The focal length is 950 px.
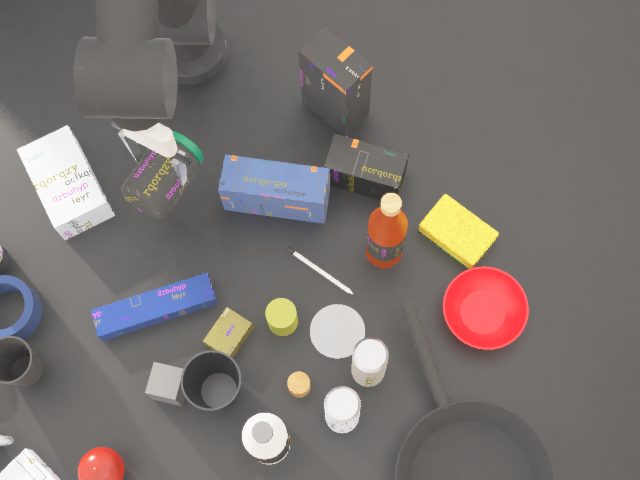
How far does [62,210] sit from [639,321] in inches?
37.35

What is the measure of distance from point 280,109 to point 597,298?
0.62 meters

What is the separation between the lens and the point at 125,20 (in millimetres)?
1170

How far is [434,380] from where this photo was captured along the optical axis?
1.45 m

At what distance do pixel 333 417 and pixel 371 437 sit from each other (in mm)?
146

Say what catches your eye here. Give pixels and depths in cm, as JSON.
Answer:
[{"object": "box", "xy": [275, 188], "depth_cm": 150.7}, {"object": "jar", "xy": [160, 179], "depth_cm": 142.5}]

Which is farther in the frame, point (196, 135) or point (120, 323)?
point (196, 135)

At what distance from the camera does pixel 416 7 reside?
171.4cm

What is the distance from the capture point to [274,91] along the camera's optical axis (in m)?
1.67

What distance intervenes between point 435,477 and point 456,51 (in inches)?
29.08

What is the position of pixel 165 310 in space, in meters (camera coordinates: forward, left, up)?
(1.514, 0.246, -0.112)

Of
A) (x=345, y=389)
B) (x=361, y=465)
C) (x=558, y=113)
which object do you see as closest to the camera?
(x=345, y=389)

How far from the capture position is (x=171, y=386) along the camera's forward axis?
1442mm

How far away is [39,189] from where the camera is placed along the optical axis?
1549 mm

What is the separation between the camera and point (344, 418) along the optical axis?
53.41 inches

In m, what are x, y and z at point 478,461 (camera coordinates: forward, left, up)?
(1.461, -0.244, -0.341)

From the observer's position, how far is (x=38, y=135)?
64.97 inches

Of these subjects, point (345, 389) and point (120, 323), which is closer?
point (345, 389)
